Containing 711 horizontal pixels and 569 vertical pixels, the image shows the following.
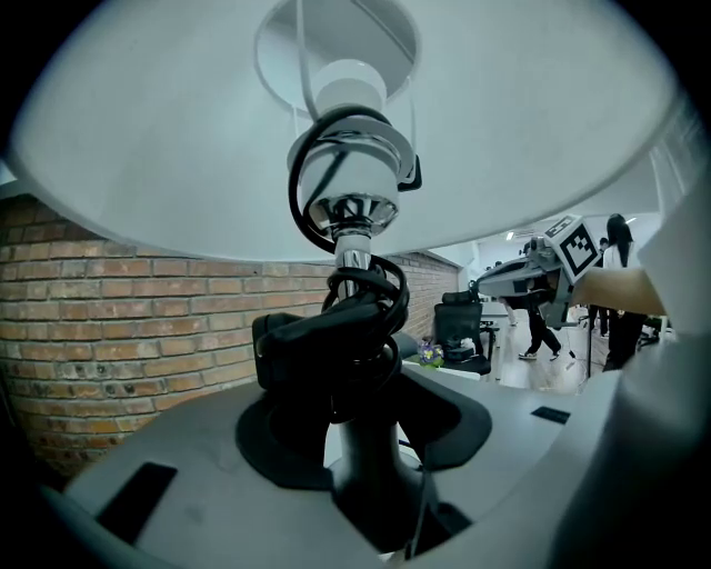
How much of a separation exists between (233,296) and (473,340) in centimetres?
183.8

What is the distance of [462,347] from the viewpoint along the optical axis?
1.35 metres

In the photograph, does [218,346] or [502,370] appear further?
[502,370]

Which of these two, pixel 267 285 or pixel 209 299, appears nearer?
pixel 209 299

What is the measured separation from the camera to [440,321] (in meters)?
1.68

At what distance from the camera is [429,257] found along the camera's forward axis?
185.2 centimetres

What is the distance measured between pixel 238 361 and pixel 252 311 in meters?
0.18

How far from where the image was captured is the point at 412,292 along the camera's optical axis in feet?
4.74

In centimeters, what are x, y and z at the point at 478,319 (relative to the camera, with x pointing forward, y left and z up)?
(144.5, -121.5, -36.9)

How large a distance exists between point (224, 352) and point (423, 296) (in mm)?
1627

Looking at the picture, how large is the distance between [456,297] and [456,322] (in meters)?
0.31

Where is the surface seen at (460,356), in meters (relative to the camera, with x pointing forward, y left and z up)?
(1.192, -0.856, -0.608)

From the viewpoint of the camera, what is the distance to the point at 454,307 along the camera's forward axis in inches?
65.43

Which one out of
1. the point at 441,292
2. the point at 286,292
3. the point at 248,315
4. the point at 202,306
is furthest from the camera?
the point at 441,292

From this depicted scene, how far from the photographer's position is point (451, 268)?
105.66 inches

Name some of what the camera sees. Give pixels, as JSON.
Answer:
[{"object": "black cord", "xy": [387, 318]}, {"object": "dark stem", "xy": [362, 467]}, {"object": "shade", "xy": [168, 143]}]

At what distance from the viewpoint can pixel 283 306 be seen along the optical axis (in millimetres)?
627

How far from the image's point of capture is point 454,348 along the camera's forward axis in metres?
1.37
